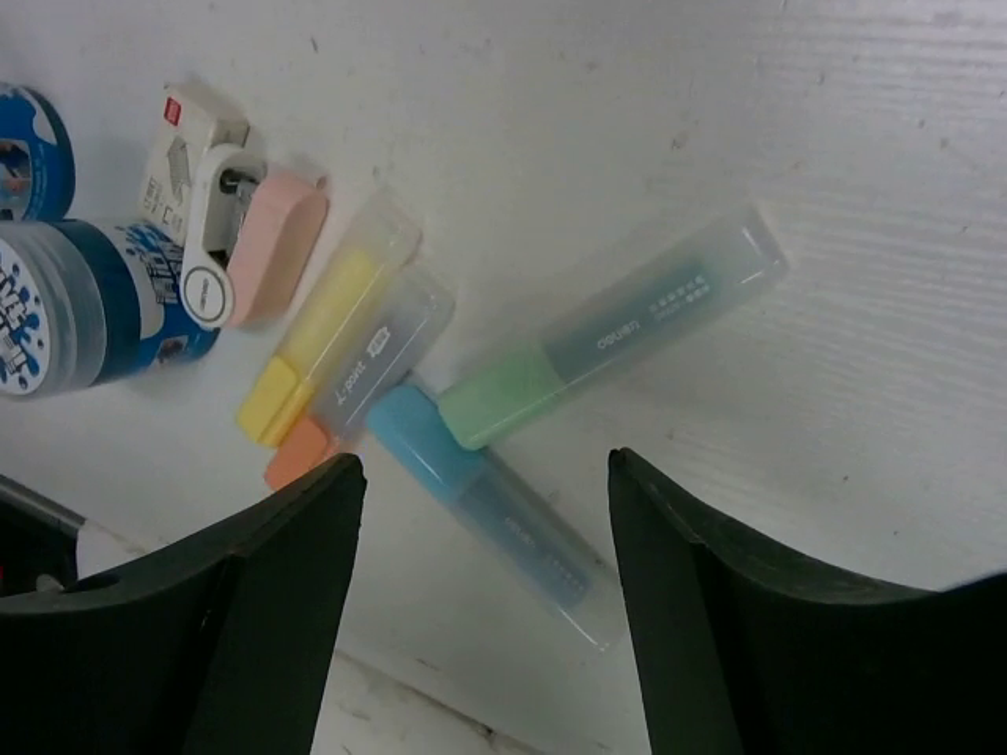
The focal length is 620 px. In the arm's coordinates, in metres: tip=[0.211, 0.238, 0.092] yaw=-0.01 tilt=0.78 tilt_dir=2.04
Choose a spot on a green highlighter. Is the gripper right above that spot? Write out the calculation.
Green highlighter: pixel (614, 338)
Going straight down, the gripper lands at: (563, 410)
Offset right in the picture ≈ 0.018 m
Offset up in the picture ≈ 0.024 m
Picture right, in the arm's axes = (cos(yaw), sin(yaw)) = (cos(-0.01), sin(-0.01)) = (1.000, -0.010)
Picture up, in the arm's axes = (-sin(yaw), cos(yaw)) = (0.010, 1.000)
Move = offset right × picture right + offset up × picture up = 0.018 × (1.000, -0.010) + 0.024 × (0.010, 1.000) = (0.018, 0.024) m
New position = tip + move = (0.211, 0.238) + (0.018, 0.024) = (0.229, 0.262) m
Distance to move = √(0.018² + 0.024²) = 0.030 m
Lined up (within 0.02 m)? 0.030 ≥ 0.02, so no
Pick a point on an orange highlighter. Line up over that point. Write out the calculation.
Orange highlighter: pixel (354, 378)
Going straight down, the gripper lands at: (563, 410)
Offset right in the picture ≈ -0.079 m
Offset up in the picture ≈ 0.005 m
Picture right, in the arm's axes = (cos(yaw), sin(yaw)) = (cos(-0.01), sin(-0.01)) = (1.000, -0.010)
Picture up, in the arm's axes = (-sin(yaw), cos(yaw)) = (0.010, 1.000)
Move = offset right × picture right + offset up × picture up = -0.079 × (1.000, -0.010) + 0.005 × (0.010, 1.000) = (-0.079, 0.006) m
New position = tip + move = (0.211, 0.238) + (-0.079, 0.006) = (0.132, 0.244) m
Distance to move = √((-0.079)² + 0.006²) = 0.079 m
Already lined up (within 0.02 m)? 0.079 ≥ 0.02, so no
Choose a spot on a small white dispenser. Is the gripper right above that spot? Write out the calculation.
Small white dispenser: pixel (203, 236)
Going straight down, the gripper lands at: (563, 410)
Offset right in the picture ≈ -0.131 m
Offset up in the picture ≈ 0.057 m
Picture right, in the arm's axes = (cos(yaw), sin(yaw)) = (cos(-0.01), sin(-0.01)) = (1.000, -0.010)
Picture up, in the arm's axes = (-sin(yaw), cos(yaw)) = (0.010, 1.000)
Move = offset right × picture right + offset up × picture up = -0.131 × (1.000, -0.010) + 0.057 × (0.010, 1.000) = (-0.130, 0.058) m
New position = tip + move = (0.211, 0.238) + (-0.130, 0.058) = (0.081, 0.296) m
Distance to move = √((-0.130)² + 0.058²) = 0.142 m
Lined up (within 0.02 m)? 0.142 ≥ 0.02, so no
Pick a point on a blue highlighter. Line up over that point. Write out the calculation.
Blue highlighter: pixel (488, 497)
Going straight down, the gripper lands at: (563, 410)
Offset right in the picture ≈ -0.027 m
Offset up in the picture ≈ -0.033 m
Picture right, in the arm's axes = (cos(yaw), sin(yaw)) = (cos(-0.01), sin(-0.01)) = (1.000, -0.010)
Picture up, in the arm's axes = (-sin(yaw), cos(yaw)) = (0.010, 1.000)
Move = offset right × picture right + offset up × picture up = -0.027 × (1.000, -0.010) + (-0.033) × (0.010, 1.000) = (-0.027, -0.033) m
New position = tip + move = (0.211, 0.238) + (-0.027, -0.033) = (0.184, 0.205) m
Distance to move = √((-0.027)² + (-0.033)²) = 0.043 m
Already lined up (within 0.02 m)? 0.043 ≥ 0.02, so no
